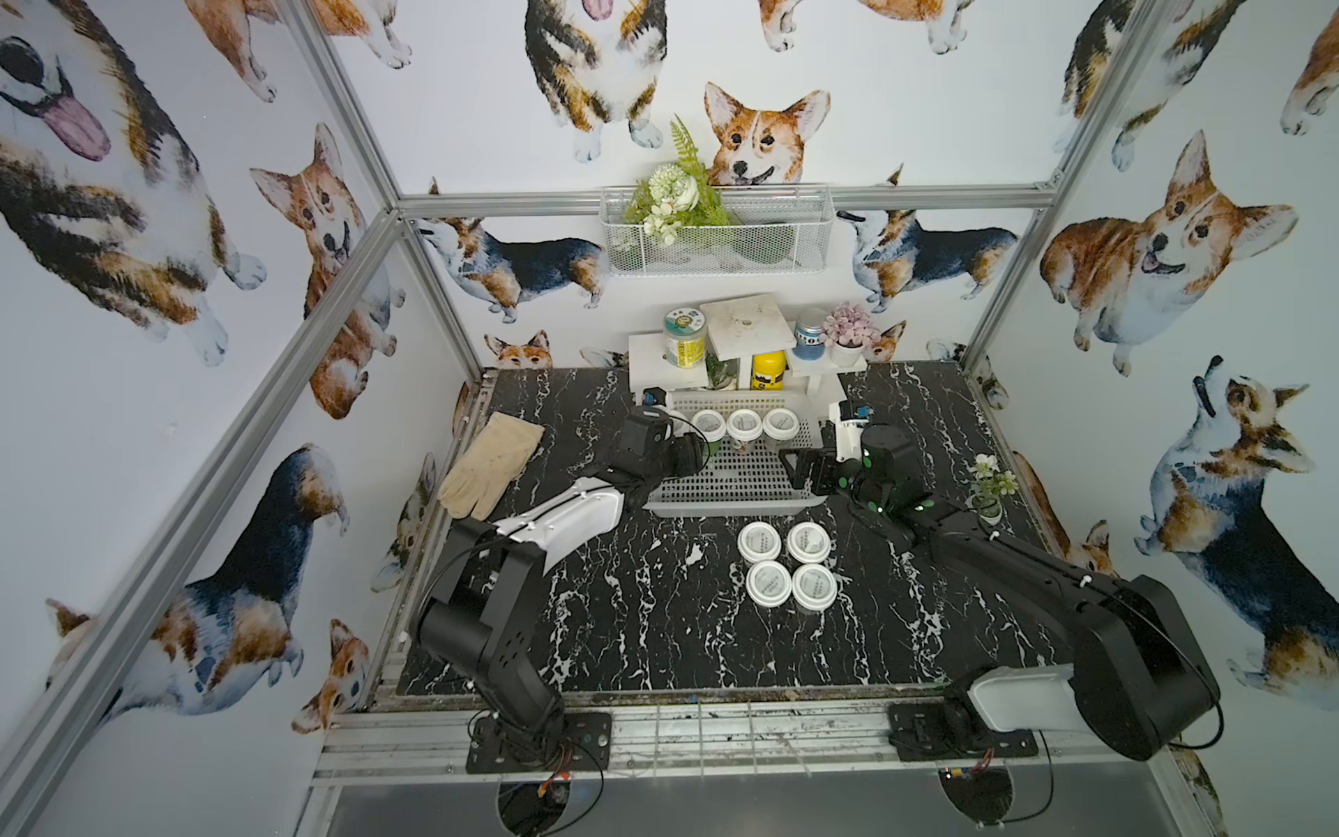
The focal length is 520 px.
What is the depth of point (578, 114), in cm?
85.0
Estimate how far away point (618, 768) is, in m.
0.735
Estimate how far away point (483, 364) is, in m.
1.256
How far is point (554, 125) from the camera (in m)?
0.857
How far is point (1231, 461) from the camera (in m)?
0.669
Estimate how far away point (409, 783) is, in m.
0.739
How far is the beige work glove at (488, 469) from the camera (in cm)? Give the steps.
Edges: (451, 518), (526, 420)
Actual size ≈ 24.7 cm
Size in pixels = √((526 - 451)² + (518 - 420)²) = 123 px
Distance from the camera = focal length · actual size / size in pixels = 520 · 24.7 / 123 = 104.4 cm
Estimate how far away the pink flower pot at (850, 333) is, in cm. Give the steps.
Edges: (830, 352), (869, 314)
Actual size ≈ 9.6 cm
Size in pixels = √((869 - 830)² + (352 - 314)²) = 54 px
Distance from the camera = focal length · actual size / size in pixels = 520 · 9.6 / 54 = 92.4 cm
